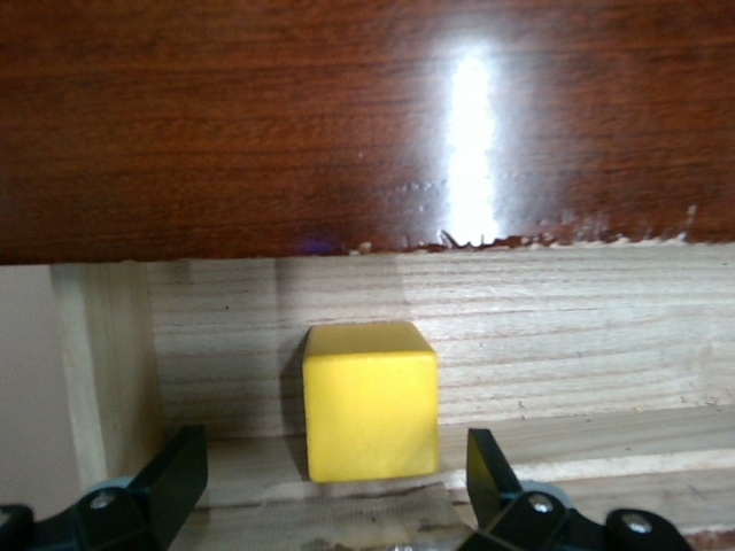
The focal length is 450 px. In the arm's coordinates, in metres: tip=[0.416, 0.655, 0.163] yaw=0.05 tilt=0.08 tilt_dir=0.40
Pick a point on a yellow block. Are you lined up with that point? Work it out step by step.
Yellow block: pixel (371, 373)
Where the gripper would land: (341, 438)
Error right in the picture ≈ 0.011 m
Error up in the picture ≈ 0.025 m
Picture right, in the arm's axes = (cos(yaw), sin(yaw)) = (cos(0.05), sin(0.05)) = (0.999, 0.050)
Picture up, in the arm's axes = (-sin(yaw), cos(yaw)) = (-0.050, 0.999)
Move = error right · picture right + error up · picture up = 0.011 · (0.999, 0.050) + 0.025 · (-0.050, 0.999) = (0.010, 0.026) m
Target = tip + move = (0.416, 0.655) + (0.010, 0.026) = (0.426, 0.681) m
Distance to move = √(0.010² + 0.026²) = 0.028 m
Lined up (within 0.02 m)? 0.028 ≥ 0.02, so no
